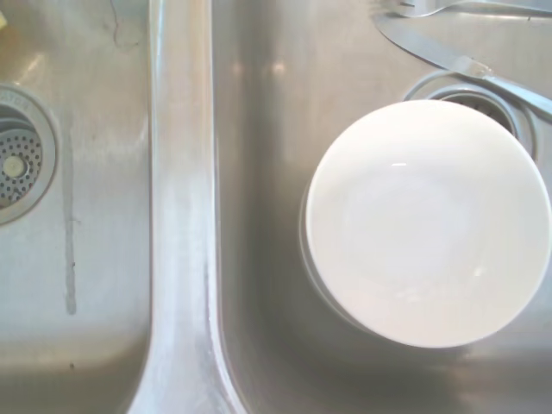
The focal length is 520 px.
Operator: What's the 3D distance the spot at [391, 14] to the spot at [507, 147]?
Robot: 169 mm
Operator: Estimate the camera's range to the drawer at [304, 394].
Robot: I can't tell, because I don't see any drawer.
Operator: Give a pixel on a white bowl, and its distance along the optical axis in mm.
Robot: [427, 224], 337 mm
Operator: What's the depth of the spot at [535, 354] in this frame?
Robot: 410 mm
